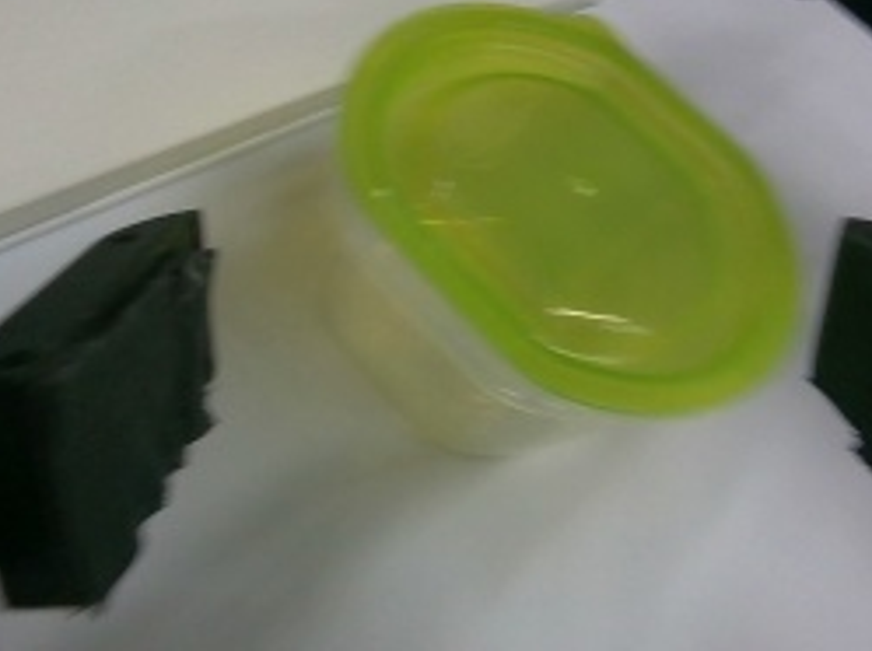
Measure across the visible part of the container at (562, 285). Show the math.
True size ≈ 10.6 cm
Edges: (339, 259), (754, 169)
Apparent size = sqrt((754 - 339)^2 + (259 - 169)^2) = 425 px
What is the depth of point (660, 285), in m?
0.153
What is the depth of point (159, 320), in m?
0.082
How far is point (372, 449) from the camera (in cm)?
17.1
